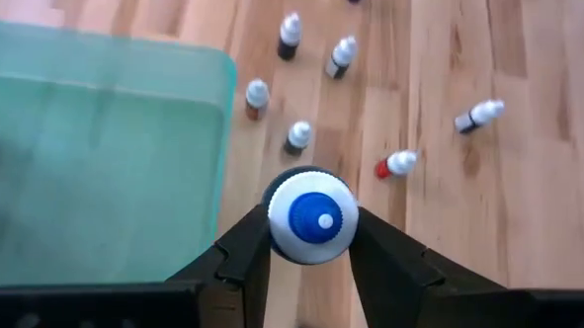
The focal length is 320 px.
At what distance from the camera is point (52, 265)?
232 millimetres

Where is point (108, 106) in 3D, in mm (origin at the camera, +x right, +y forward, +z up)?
(-155, 267, 49)

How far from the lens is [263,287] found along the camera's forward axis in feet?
0.262

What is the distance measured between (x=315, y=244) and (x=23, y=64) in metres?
0.295

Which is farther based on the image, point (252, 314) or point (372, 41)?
point (372, 41)

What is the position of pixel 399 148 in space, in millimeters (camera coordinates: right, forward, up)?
(100, 299, 14)

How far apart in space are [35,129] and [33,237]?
0.086 meters

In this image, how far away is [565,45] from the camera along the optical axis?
364mm

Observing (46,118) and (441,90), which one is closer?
(46,118)

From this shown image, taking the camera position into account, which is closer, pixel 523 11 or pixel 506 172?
pixel 506 172

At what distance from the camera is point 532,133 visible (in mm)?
326

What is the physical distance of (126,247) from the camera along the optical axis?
0.798 ft

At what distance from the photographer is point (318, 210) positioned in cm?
8.6

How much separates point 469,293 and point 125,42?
24.2cm

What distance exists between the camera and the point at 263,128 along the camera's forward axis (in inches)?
11.16

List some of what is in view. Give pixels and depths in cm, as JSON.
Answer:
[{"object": "blue bottle", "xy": [309, 216], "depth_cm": 8.6}]

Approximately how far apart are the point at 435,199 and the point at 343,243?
0.233 meters

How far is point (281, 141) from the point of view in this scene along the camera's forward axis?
0.283m
